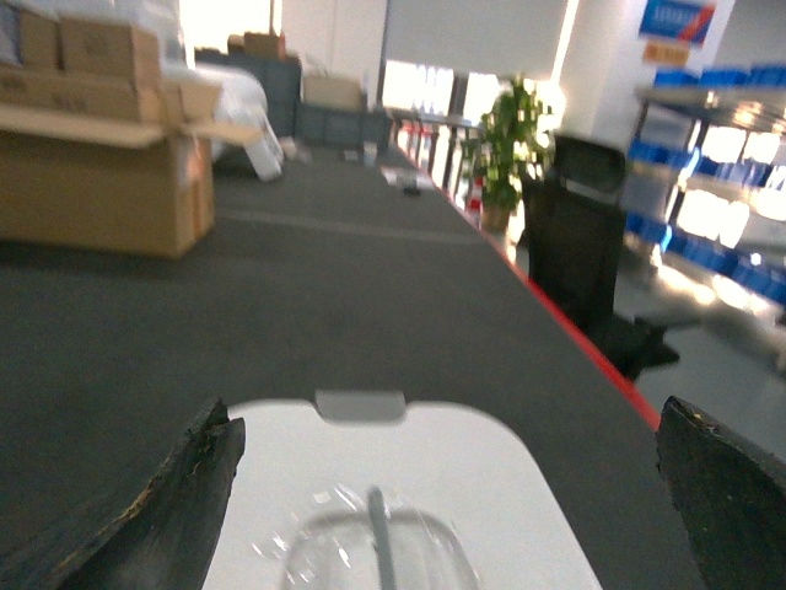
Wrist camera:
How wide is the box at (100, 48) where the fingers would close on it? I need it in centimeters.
Approximately 8.8 cm
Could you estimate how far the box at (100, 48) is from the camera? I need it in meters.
Approximately 0.879 m
